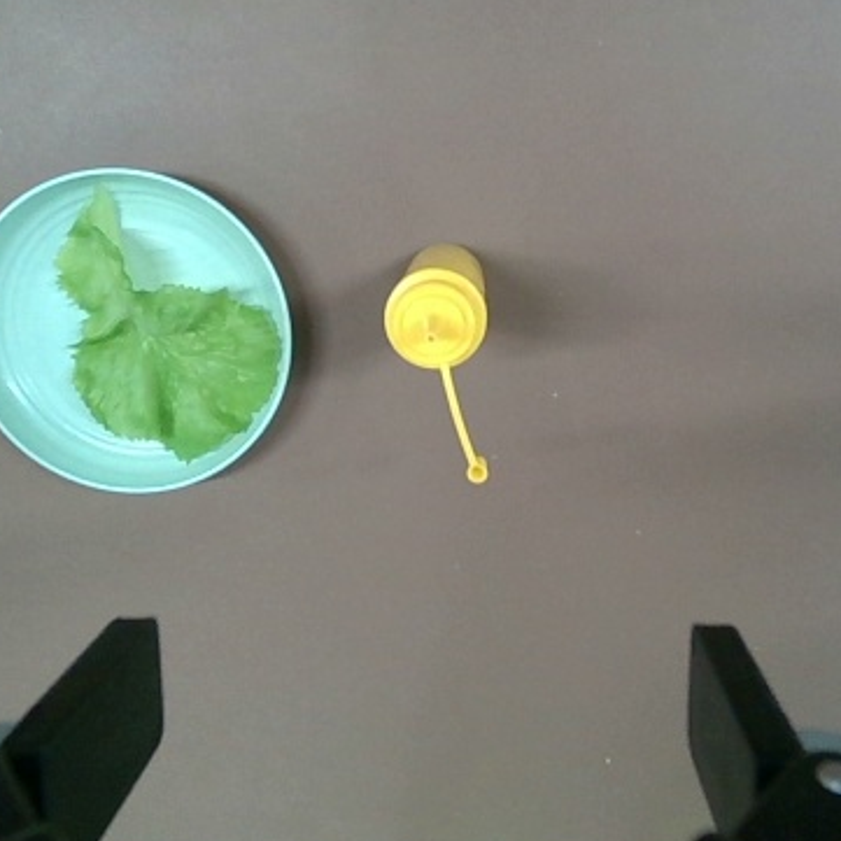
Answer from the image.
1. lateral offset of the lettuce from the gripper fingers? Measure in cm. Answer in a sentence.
Measured left/right from the fingertips, the lettuce sits 18.0 centimeters left.
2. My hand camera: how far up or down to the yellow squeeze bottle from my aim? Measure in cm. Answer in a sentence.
To line the gripper up with the yellow squeeze bottle in its own frame, it must move 3.5 centimeters up.
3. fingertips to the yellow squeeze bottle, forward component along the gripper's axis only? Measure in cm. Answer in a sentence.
The gripper's remaining advance to be level with the yellow squeeze bottle is 25.1 centimeters.
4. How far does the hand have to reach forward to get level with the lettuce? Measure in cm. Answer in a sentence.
The lettuce lies ahead of the gripper tips, along the gripper axis, by 38.9 centimeters.
